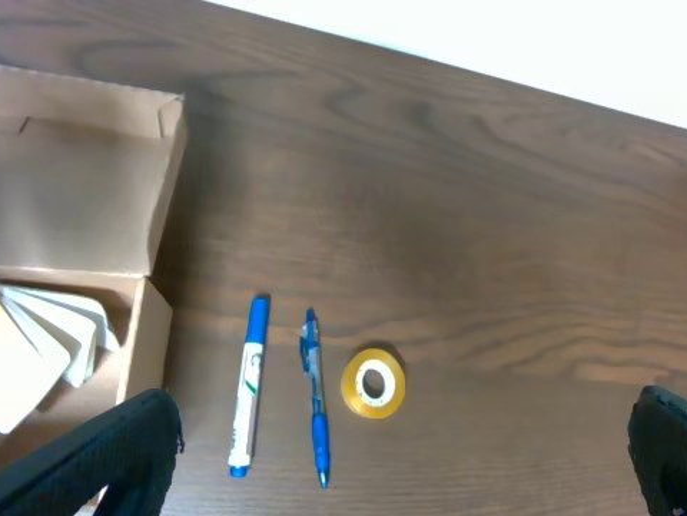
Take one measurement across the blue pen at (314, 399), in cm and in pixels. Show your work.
Real size ~ 14.4 cm
Endpoints: (307, 312), (323, 487)
Apparent size = sqrt((323 - 307)**2 + (487 - 312)**2) = 176 px
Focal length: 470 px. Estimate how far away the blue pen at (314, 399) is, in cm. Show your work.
Distance = focal length * real size / apparent size = 470 * 14.4 / 176 = 38.5 cm
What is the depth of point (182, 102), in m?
0.35
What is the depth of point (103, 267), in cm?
29.2
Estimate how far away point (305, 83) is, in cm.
49.0
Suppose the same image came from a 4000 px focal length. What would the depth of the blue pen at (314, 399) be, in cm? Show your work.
Distance = focal length * real size / apparent size = 4000 * 14.4 / 176 = 327.3 cm
